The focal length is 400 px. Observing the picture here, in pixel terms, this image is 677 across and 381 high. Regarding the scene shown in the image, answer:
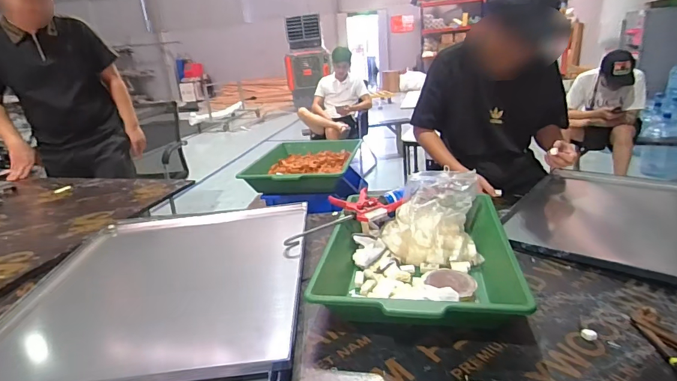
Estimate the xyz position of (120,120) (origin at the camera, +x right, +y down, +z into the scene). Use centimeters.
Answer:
(-111.8, -35.9, 206.9)

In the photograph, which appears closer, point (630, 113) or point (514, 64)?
point (514, 64)

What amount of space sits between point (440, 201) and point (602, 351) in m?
0.44

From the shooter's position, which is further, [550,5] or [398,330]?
[550,5]

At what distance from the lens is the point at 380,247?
924 mm

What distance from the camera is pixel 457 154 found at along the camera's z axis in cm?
148.2

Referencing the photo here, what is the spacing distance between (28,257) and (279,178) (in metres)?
0.71

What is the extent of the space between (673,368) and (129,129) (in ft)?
7.42

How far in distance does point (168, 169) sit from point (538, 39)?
2.26 metres

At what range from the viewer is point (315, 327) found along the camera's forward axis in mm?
740

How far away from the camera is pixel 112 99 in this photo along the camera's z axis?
2.05 meters

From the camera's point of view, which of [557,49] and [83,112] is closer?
[557,49]

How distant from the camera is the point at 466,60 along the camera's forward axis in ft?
4.28

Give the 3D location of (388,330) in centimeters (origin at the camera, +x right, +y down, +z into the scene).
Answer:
(8.8, 25.0, 72.0)

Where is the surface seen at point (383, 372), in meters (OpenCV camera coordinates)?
(0.070, 0.283, 0.626)

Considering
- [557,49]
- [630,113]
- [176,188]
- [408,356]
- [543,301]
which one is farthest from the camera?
[630,113]

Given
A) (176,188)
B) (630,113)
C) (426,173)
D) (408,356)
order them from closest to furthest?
(408,356) < (426,173) < (176,188) < (630,113)

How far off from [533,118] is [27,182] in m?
2.07

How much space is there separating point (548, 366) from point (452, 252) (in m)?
0.30

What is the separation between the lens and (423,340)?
0.68 m

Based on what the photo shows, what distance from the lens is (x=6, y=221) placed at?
4.304 ft

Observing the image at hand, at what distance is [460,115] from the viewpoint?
1420mm

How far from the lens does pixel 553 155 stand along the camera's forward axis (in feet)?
3.88
